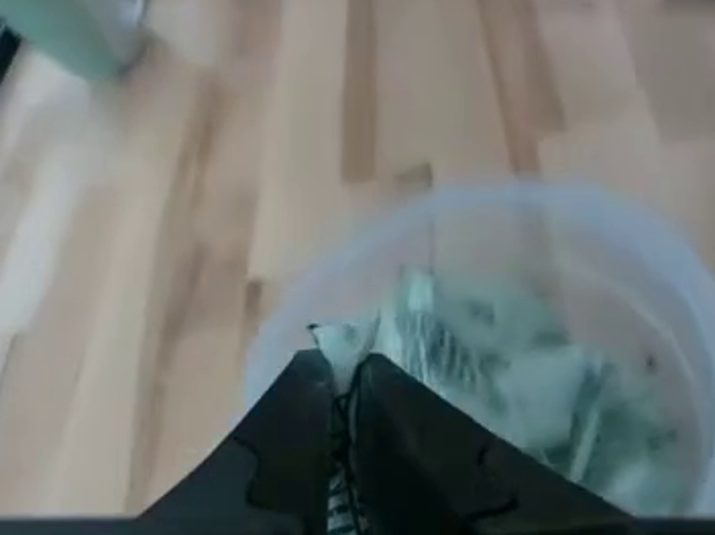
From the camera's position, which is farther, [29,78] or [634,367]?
[29,78]

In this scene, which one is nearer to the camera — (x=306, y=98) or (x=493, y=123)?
(x=493, y=123)

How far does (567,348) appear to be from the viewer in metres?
0.16

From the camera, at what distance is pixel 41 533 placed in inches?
1.31

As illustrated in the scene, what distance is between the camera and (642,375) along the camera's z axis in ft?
0.50

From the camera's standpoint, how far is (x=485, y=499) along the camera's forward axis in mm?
62

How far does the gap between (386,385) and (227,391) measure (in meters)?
0.19

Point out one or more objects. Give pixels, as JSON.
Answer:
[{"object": "thin pale packet", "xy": [337, 503]}]

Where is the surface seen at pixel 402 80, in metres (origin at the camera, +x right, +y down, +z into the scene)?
(0.021, -0.094, 0.334)

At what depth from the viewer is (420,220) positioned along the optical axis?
17.5cm

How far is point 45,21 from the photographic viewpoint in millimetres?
400

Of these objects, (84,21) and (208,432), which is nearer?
(208,432)

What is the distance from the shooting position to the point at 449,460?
7.0cm

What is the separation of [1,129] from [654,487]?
1.627 feet

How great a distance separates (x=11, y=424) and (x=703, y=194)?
12.18 inches

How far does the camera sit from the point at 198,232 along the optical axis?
32.7 centimetres

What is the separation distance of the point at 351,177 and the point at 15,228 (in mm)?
229

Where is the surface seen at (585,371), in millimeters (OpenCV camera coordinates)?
(49, 23, 150)
